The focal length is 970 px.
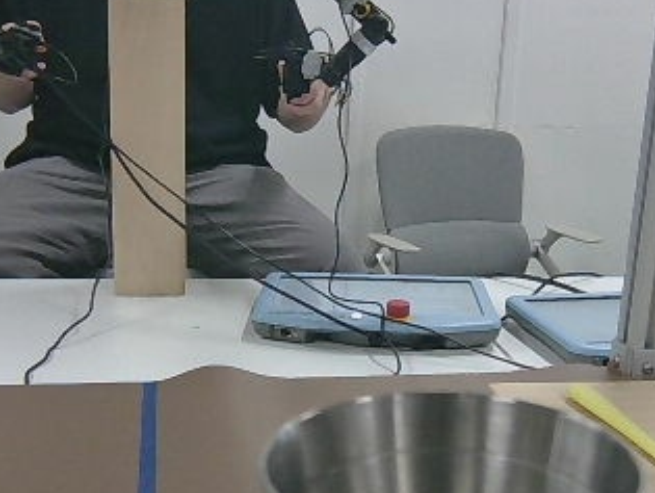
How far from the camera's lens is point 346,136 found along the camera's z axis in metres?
2.655

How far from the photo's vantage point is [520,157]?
2589 mm

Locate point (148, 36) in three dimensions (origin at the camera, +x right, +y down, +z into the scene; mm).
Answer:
(-226, -265, 1249)

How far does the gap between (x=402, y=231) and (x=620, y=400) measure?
180.5cm

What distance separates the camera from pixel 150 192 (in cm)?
128.8

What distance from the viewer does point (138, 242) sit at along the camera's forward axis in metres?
1.297

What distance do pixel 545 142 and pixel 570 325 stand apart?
1.691 meters

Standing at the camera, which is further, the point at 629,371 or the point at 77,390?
the point at 629,371

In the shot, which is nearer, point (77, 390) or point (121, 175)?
point (77, 390)

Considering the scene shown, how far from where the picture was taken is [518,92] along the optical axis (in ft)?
8.914

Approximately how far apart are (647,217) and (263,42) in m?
1.101

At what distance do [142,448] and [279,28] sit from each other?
1.232 metres

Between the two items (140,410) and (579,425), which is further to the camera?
(140,410)

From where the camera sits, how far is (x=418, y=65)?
2.647 m

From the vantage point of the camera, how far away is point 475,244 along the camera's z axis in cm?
250.6

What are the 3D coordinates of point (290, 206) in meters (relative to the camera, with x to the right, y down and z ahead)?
(-0.060, -0.064, 1.580)

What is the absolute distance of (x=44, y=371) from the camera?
1.030 meters

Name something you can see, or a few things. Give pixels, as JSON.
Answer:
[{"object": "operator", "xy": [246, 69]}]
